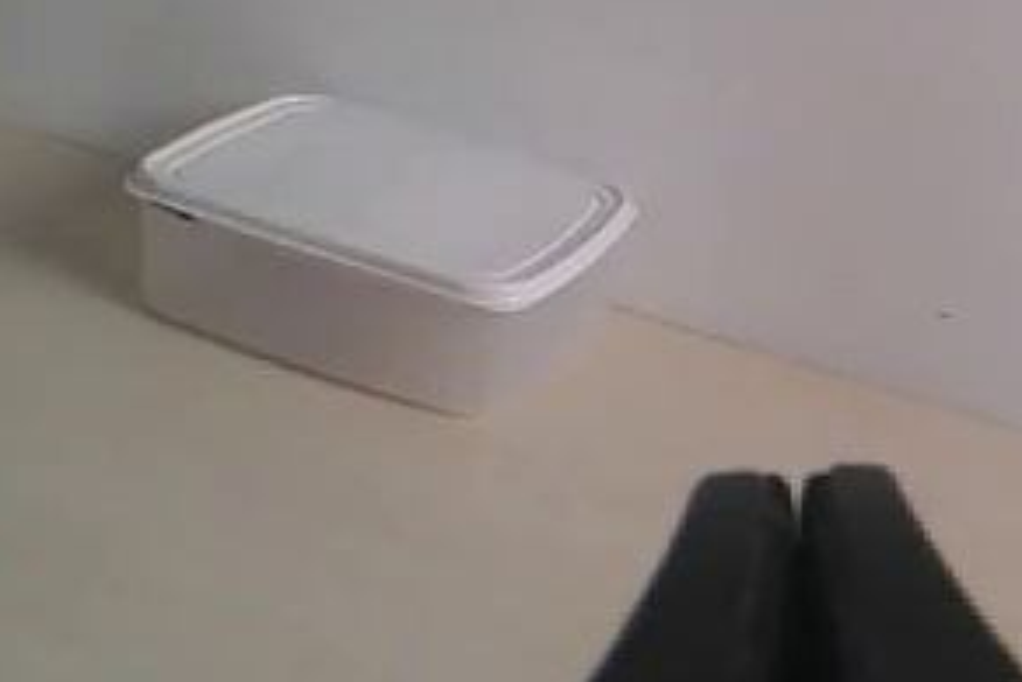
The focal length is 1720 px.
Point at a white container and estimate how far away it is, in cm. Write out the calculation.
Location: (379, 253)
Endpoints: (133, 174), (593, 319)
Size in pixels = sqrt((593 - 133)^2 + (319 - 174)^2) = 482 px
Actual size: about 19.9 cm
Depth = focal length * actual size / size in pixels = 1720 * 19.9 / 482 = 71.0 cm
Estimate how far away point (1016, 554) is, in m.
0.669
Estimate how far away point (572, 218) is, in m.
0.735
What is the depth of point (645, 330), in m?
0.783
